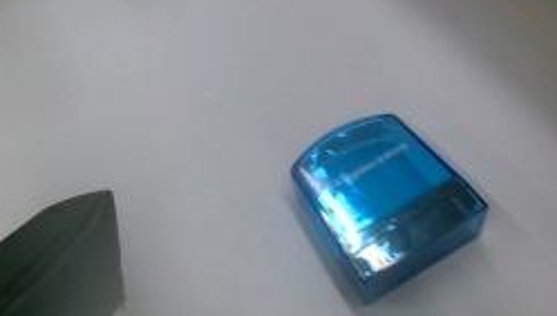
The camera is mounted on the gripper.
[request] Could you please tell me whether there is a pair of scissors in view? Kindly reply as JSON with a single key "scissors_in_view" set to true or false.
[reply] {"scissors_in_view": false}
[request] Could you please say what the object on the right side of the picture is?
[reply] It is a small, shiny, translucent blue plastic item with one rounded end, though its exact purpose isn't clear.
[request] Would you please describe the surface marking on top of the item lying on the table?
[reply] It has a line of small, pale lettering that is too blurry to read.
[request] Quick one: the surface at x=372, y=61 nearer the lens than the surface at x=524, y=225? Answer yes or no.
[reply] No.
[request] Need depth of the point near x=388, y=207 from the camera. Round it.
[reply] 16cm.
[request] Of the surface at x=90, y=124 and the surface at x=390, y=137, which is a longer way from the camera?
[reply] The surface at x=90, y=124.
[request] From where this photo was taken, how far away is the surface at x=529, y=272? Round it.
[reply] 16cm.
